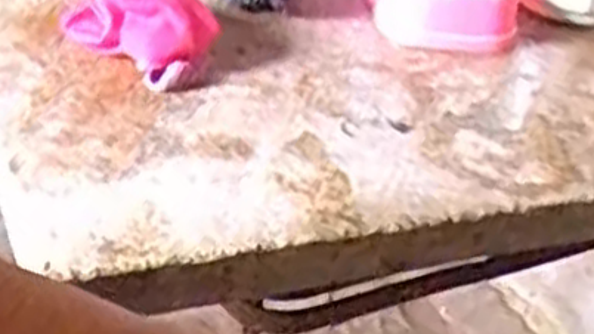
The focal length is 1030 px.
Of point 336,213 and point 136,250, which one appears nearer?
point 136,250

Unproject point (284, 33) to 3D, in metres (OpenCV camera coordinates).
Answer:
(-0.009, -0.091, 0.698)

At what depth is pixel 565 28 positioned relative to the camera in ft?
2.574

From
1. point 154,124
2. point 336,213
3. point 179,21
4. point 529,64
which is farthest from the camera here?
point 529,64

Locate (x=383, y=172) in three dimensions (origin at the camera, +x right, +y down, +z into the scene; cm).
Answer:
(4.6, 0.3, 54.6)

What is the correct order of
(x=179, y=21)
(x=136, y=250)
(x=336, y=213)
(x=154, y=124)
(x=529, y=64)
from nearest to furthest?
(x=136, y=250), (x=336, y=213), (x=154, y=124), (x=179, y=21), (x=529, y=64)

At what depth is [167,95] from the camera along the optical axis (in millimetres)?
587

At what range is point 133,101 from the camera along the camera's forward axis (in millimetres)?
576

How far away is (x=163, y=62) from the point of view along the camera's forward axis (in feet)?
1.989

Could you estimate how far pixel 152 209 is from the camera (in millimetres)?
487

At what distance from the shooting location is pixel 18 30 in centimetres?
64.5

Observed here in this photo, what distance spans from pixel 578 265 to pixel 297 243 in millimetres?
688

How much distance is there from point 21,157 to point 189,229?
98 mm

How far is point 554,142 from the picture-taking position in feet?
1.983

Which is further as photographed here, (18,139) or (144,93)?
(144,93)

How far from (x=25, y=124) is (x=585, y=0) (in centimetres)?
43.4

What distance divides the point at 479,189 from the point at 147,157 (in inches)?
6.89

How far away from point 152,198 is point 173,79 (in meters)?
0.124

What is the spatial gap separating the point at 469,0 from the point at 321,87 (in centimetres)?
15.0

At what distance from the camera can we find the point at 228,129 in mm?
568

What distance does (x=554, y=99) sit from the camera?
0.656 m

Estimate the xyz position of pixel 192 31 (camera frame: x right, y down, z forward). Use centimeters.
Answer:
(-6.3, -8.2, 61.9)

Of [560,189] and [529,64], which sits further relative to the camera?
[529,64]
